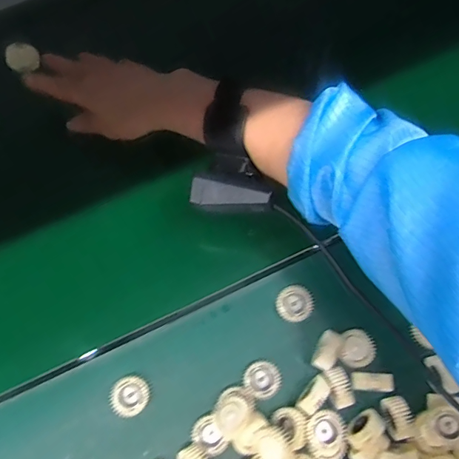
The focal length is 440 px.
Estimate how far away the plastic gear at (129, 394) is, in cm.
36.5
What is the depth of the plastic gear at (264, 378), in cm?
37.4
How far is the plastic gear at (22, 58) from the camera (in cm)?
45.7
